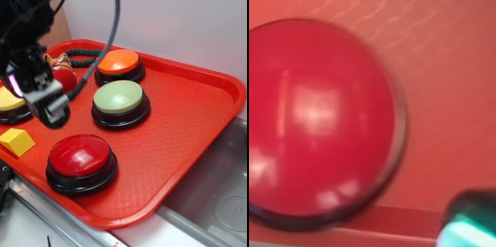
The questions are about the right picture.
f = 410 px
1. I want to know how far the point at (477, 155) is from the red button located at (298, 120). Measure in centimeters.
8.9
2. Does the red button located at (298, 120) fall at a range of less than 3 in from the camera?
no
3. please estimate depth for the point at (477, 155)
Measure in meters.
0.191
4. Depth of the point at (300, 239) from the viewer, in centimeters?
16.6
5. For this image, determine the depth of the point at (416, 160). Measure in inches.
7.3
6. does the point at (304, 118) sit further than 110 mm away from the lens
yes
